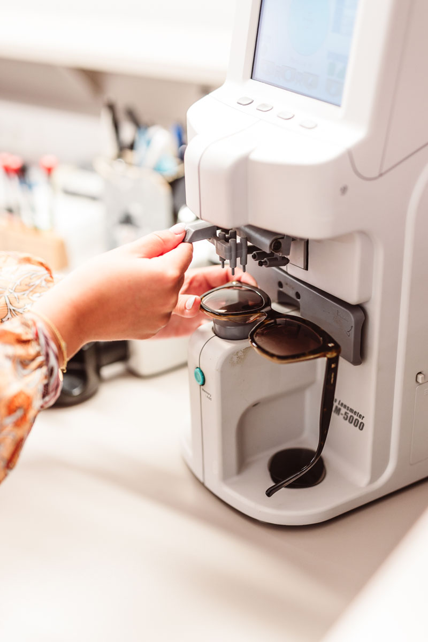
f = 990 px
Measured end to end, the brown tinted lens at (286,337) is approximately 2.1 inches.
The depth of the black object on counter at (89,370) is 39.2 inches.
Along its longest axis, the sunglasses at (276,344) measures 6.8 inches.
